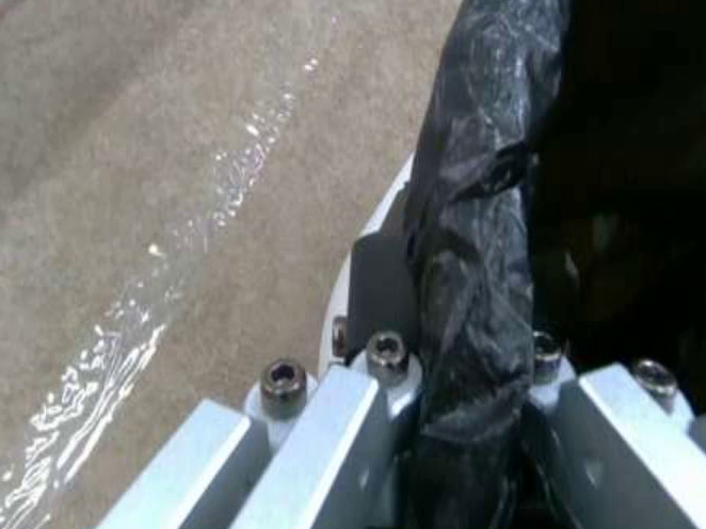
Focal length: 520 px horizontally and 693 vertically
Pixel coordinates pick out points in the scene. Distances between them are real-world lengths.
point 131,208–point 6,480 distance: 18.2 cm
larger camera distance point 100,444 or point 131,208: point 131,208
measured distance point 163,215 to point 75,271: 7.8 cm
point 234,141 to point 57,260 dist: 17.2 cm
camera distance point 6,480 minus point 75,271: -6.0 cm
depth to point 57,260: 44.7 cm
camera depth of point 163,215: 47.7 cm
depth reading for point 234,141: 51.7 cm
